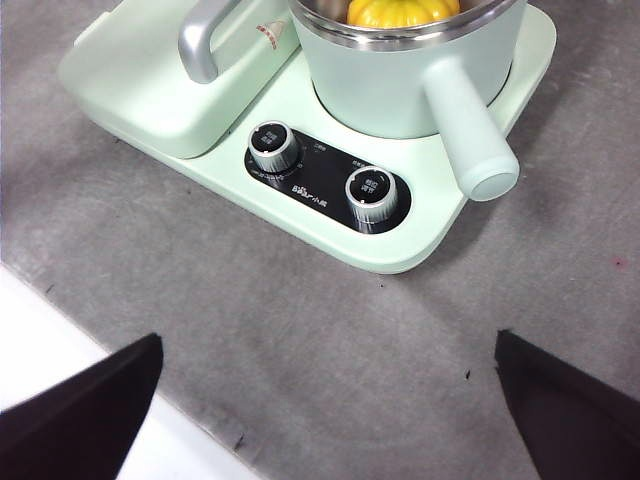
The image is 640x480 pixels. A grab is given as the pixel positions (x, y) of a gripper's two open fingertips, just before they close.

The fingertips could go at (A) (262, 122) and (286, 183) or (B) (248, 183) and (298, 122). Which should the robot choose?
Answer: A

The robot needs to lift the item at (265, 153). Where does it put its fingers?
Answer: [[266, 118], [272, 191]]

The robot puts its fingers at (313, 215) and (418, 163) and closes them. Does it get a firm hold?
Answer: No

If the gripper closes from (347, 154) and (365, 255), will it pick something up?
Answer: No

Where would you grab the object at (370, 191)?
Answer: [[332, 206], [412, 191]]

